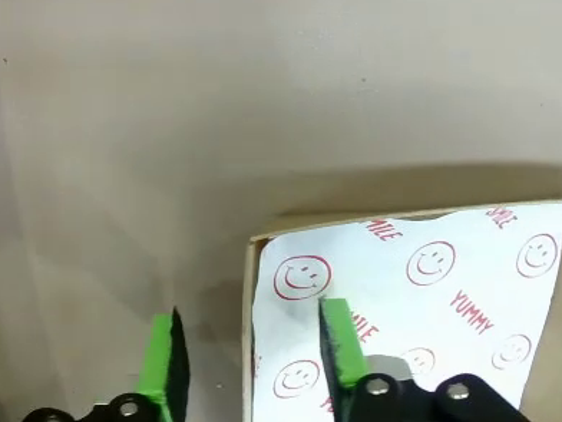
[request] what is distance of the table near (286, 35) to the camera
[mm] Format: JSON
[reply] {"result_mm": 138}
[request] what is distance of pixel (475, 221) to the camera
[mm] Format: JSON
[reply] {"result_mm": 168}
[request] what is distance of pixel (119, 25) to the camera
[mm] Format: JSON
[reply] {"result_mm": 130}
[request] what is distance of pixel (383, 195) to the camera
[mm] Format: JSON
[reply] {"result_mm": 160}
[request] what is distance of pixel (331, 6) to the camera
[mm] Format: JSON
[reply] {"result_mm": 136}
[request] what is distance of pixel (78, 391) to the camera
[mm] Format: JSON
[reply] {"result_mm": 174}
